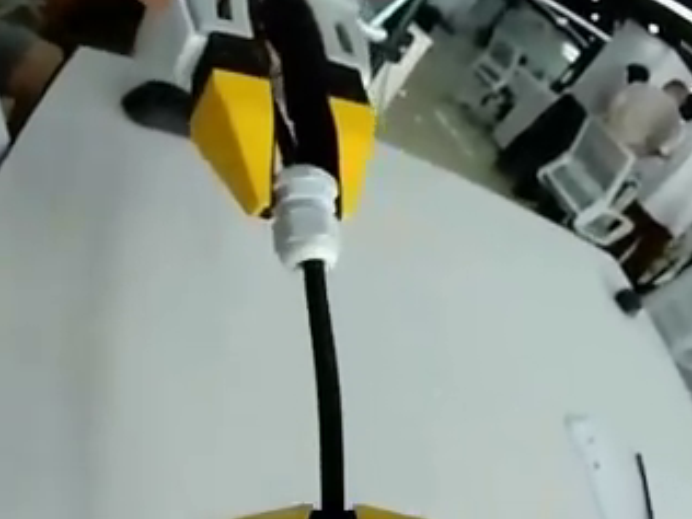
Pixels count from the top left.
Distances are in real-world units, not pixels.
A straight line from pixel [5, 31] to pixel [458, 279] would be 104 cm long.
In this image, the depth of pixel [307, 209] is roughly 14 cm.
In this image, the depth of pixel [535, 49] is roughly 417 cm.
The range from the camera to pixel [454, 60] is 457 cm.
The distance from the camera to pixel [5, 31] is 73 cm.
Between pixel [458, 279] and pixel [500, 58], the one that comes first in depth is pixel [458, 279].
